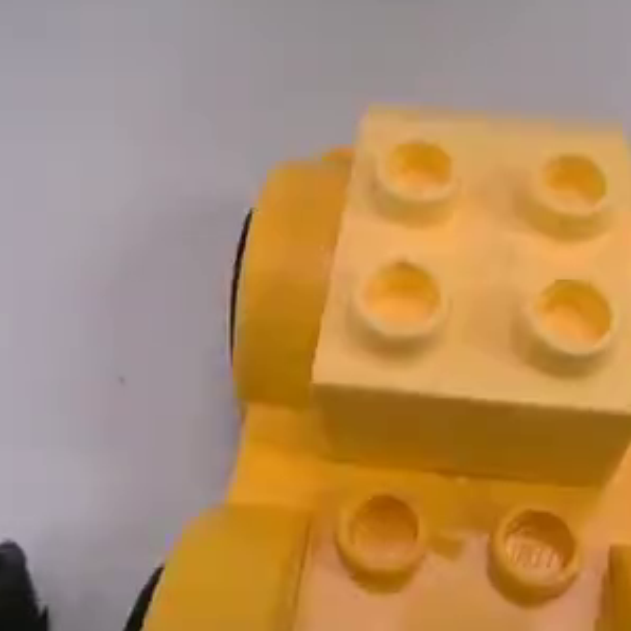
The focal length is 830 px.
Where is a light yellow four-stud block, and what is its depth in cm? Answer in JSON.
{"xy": [483, 282], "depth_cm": 8.7}
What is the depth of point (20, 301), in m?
0.127
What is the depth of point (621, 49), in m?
0.165
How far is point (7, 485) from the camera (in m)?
0.111
